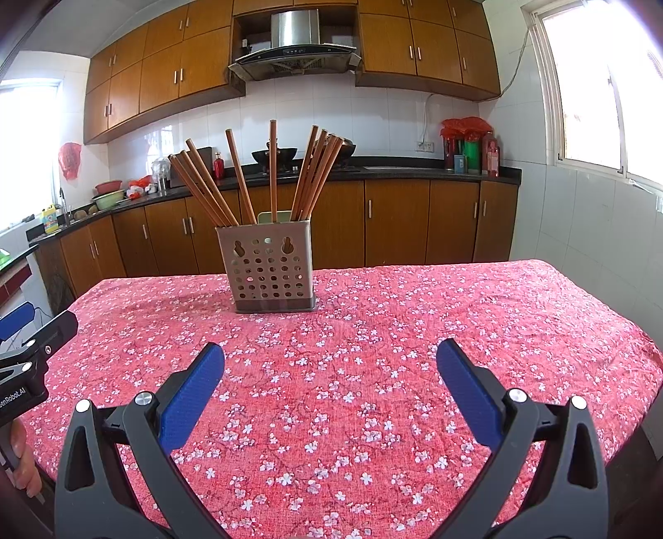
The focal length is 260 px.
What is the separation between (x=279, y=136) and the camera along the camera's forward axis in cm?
182.5

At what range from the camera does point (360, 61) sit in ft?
4.434

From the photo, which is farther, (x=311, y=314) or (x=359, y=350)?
(x=311, y=314)

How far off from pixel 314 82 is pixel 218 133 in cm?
89.6

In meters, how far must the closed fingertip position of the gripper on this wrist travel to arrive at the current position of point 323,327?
0.227

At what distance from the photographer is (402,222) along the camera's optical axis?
1554 millimetres

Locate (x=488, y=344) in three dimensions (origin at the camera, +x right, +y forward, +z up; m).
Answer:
(0.212, 0.286, -0.101)

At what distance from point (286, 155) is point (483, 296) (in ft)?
5.008

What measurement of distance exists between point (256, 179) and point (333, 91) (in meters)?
1.000

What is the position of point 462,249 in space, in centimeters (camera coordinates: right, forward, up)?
(92.7, 164.2, 13.9)

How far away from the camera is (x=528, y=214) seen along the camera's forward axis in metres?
1.382

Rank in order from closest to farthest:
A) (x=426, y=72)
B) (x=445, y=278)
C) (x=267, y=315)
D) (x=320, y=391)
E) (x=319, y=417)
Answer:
1. (x=319, y=417)
2. (x=320, y=391)
3. (x=267, y=315)
4. (x=445, y=278)
5. (x=426, y=72)

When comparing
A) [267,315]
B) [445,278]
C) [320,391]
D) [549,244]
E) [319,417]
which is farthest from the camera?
[549,244]

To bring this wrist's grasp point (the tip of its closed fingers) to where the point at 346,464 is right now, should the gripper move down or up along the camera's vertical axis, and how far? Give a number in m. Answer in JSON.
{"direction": "down", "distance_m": 0.127}

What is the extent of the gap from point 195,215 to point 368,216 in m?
1.115

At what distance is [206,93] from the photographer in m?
1.390

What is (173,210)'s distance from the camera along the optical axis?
1.459 m

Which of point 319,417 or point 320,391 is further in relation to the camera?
point 320,391

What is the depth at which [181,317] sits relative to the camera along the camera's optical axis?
1.227 ft

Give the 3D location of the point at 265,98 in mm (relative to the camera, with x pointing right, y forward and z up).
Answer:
(-531, 1691, 1380)

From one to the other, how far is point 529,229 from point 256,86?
2.366 meters

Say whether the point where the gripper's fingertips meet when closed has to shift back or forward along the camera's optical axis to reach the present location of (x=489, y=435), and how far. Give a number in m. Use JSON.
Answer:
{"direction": "back", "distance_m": 0.072}

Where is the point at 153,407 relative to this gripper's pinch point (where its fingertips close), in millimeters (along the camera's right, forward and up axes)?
(-58, -71, -8)

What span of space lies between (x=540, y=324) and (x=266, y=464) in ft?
1.386

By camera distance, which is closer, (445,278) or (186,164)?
(186,164)

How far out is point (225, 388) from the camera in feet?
0.805

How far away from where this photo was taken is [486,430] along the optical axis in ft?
0.194
